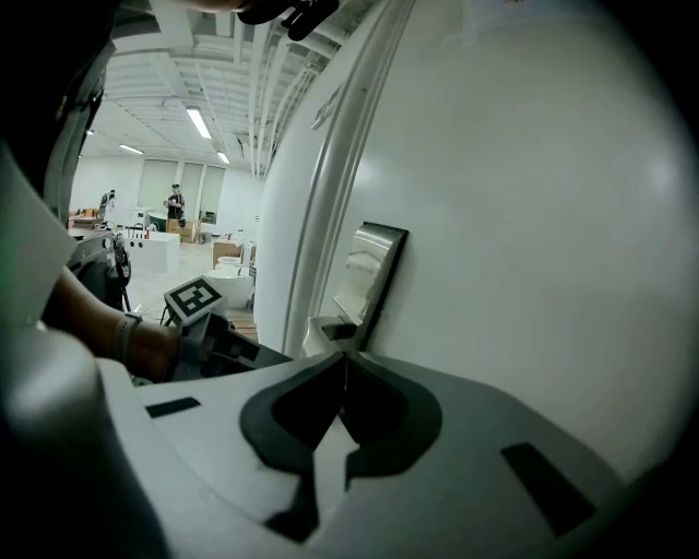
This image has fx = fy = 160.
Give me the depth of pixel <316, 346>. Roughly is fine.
150 millimetres
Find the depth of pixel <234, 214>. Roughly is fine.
3844 millimetres
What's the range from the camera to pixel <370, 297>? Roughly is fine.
168 millimetres
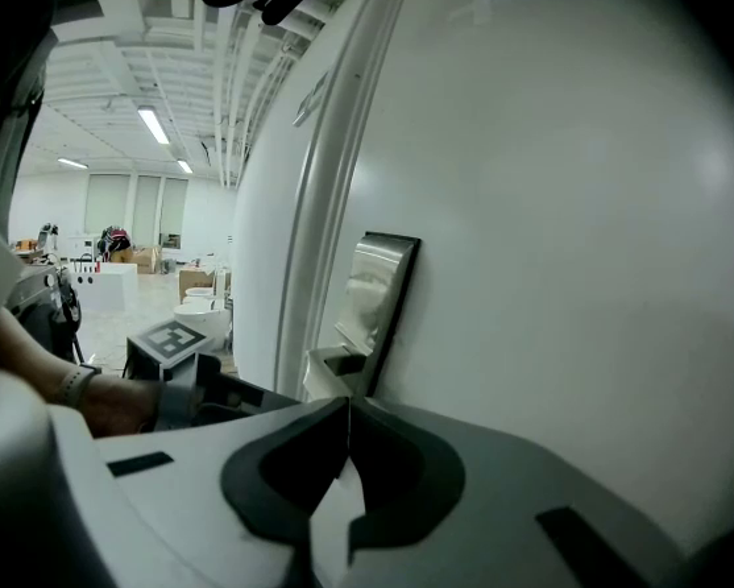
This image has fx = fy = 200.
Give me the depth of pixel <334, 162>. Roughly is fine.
255 millimetres
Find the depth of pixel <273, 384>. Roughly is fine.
376 millimetres
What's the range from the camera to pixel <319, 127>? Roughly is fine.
266 millimetres
